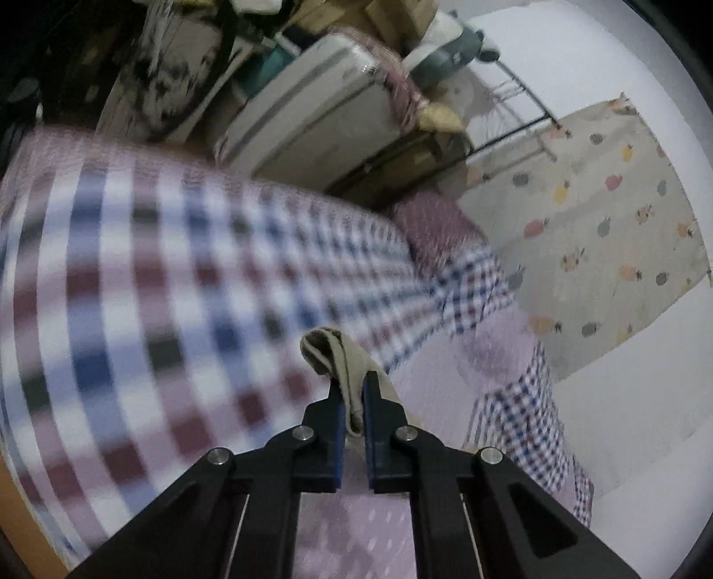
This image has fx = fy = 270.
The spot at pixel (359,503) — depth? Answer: 20.0 cm.
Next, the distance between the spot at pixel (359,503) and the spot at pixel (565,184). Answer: 152.0 cm.
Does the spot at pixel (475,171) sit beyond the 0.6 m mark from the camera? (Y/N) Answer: Y.
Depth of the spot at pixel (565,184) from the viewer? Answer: 94.7 cm.
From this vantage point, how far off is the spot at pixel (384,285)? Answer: 50.1 cm.
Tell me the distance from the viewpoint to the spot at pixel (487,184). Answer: 114.2 cm.
